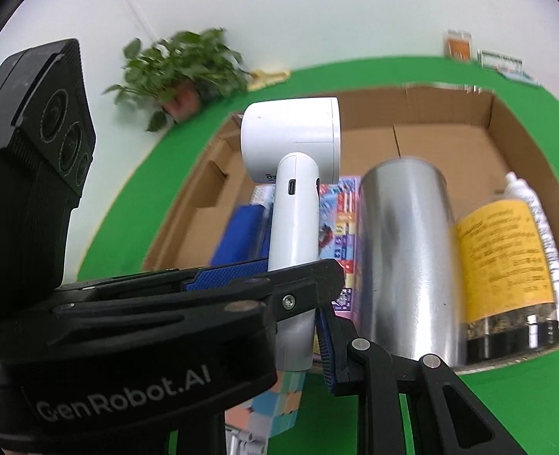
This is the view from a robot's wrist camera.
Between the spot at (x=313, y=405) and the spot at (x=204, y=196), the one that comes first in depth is the spot at (x=313, y=405).
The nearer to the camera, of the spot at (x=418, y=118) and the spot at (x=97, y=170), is the spot at (x=418, y=118).
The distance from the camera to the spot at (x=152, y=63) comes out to 0.524 metres.
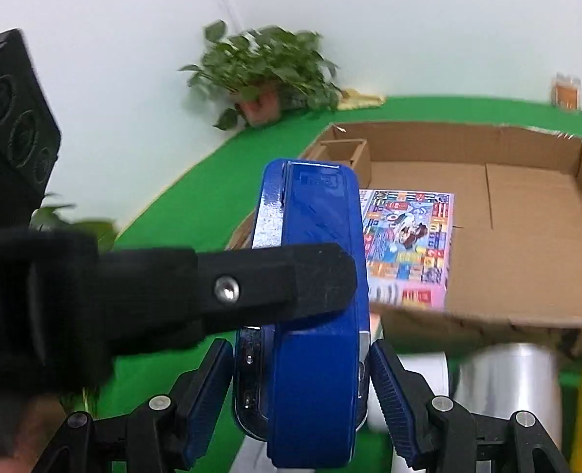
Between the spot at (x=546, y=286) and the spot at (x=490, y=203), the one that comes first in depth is the spot at (x=546, y=286).
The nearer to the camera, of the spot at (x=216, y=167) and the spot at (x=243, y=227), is the spot at (x=243, y=227).
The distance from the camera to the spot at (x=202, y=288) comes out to 0.064 metres.
